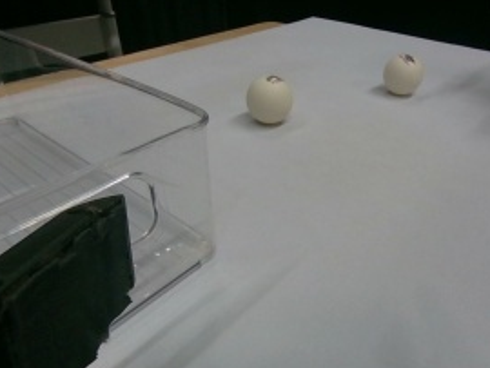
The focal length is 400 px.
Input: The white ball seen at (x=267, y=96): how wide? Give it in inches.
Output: My estimate is 1.4 inches.
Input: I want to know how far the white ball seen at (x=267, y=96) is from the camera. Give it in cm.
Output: 32.4 centimetres, roughly.
